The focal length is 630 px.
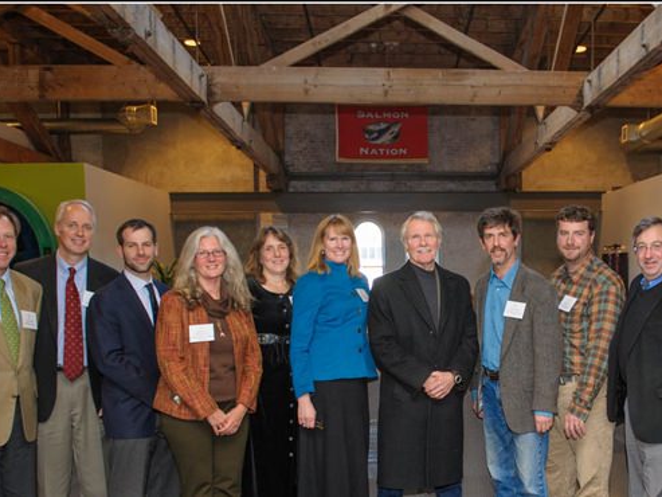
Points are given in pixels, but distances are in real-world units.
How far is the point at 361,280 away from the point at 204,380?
87 centimetres

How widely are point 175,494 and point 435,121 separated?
903 cm

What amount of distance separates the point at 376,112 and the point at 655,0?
6.54m

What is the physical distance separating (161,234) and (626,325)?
834 cm

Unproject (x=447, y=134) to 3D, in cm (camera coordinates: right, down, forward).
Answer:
(208, -202, 1111)

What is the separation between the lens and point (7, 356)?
2937 millimetres

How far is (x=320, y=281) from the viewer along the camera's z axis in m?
3.01

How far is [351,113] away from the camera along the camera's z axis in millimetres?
9388

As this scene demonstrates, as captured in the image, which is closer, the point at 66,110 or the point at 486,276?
the point at 486,276

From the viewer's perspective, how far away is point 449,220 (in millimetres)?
10871

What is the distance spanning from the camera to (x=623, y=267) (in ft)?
27.8

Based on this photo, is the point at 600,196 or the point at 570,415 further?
the point at 600,196

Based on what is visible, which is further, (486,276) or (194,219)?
(194,219)

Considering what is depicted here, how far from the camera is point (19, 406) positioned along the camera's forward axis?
2969 millimetres

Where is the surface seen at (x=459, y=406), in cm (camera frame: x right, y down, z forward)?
(60, 73, 290)

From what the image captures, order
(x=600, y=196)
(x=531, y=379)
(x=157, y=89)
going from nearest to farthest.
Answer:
(x=531, y=379) → (x=157, y=89) → (x=600, y=196)

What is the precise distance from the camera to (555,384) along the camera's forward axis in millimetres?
2788

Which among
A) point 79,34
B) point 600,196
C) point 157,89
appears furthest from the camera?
point 600,196

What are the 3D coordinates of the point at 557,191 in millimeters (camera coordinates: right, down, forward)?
(3881, -979, 10534)

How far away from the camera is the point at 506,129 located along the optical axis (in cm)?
1031

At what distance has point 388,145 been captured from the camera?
947 cm

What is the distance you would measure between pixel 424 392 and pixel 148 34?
2888 millimetres

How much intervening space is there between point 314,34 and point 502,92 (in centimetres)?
397
